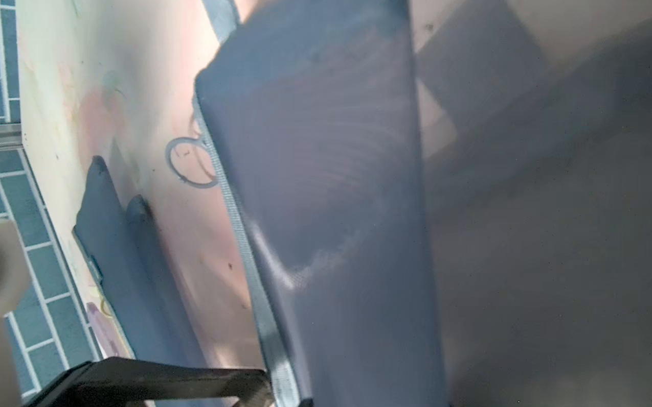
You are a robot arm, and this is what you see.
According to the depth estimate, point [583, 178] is 6 centimeters from the camera.
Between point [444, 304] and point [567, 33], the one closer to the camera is point [567, 33].
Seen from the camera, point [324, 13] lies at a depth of 8 centimeters.
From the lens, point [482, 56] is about 7 centimeters away.
